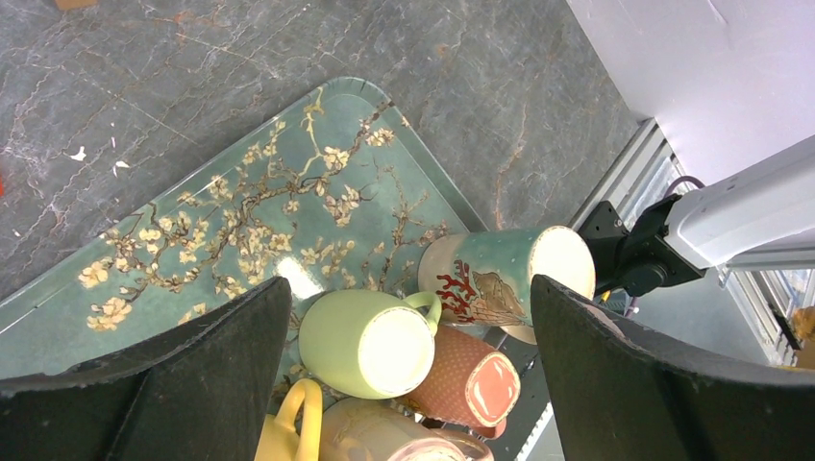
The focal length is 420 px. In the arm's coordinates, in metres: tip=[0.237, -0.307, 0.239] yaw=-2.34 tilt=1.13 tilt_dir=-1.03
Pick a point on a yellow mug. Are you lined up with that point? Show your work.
Yellow mug: at (281, 437)
Going straight down, the gripper lands at: (281, 299)
Gap right in the picture ~ -0.005 m
Gap up in the picture ~ -0.094 m
Picture right, in the arm's axes = (cos(yaw), sin(yaw)) = (cos(-2.34), sin(-2.34)) = (-0.696, -0.718)
Picture up, in the arm's axes = (-sin(yaw), cos(yaw)) = (0.718, -0.696)
Move = gap right * picture right + gap up * picture up = -0.005 * (-0.696, -0.718) + (-0.094) * (0.718, -0.696) = (-0.064, 0.069) m
Goal = tip + move = (0.237, -0.307) + (-0.064, 0.069) = (0.173, -0.238) m
Distance to move = sqrt((-0.064)**2 + 0.069**2) = 0.094 m
Lined up (within 0.02 m)? 0.094 >= 0.02, so no
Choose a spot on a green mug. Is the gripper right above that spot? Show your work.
Green mug: at (366, 341)
Going straight down, the gripper lands at: (281, 299)
Gap right in the picture ~ 0.034 m
Gap up in the picture ~ -0.028 m
Picture right, in the arm's axes = (cos(yaw), sin(yaw)) = (cos(-2.34), sin(-2.34)) = (-0.696, -0.718)
Picture up, in the arm's axes = (-sin(yaw), cos(yaw)) = (0.718, -0.696)
Move = gap right * picture right + gap up * picture up = 0.034 * (-0.696, -0.718) + (-0.028) * (0.718, -0.696) = (-0.044, -0.005) m
Goal = tip + move = (0.237, -0.307) + (-0.044, -0.005) = (0.193, -0.312) m
Distance to move = sqrt((-0.044)**2 + (-0.005)**2) = 0.044 m
Lined up (within 0.02 m)? 0.044 >= 0.02, so no
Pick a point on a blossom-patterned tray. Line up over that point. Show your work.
Blossom-patterned tray: at (318, 206)
Going straight down, the gripper lands at: (281, 299)
Gap right in the picture ~ 0.027 m
Gap up in the picture ~ 0.081 m
Picture right, in the arm's axes = (cos(yaw), sin(yaw)) = (cos(-2.34), sin(-2.34)) = (-0.696, -0.718)
Picture up, in the arm's axes = (-sin(yaw), cos(yaw)) = (0.718, -0.696)
Move = gap right * picture right + gap up * picture up = 0.027 * (-0.696, -0.718) + 0.081 * (0.718, -0.696) = (0.039, -0.076) m
Goal = tip + move = (0.237, -0.307) + (0.039, -0.076) = (0.276, -0.383) m
Distance to move = sqrt(0.039**2 + (-0.076)**2) = 0.085 m
Lined up before moving (within 0.02 m)? 0.085 >= 0.02, so no
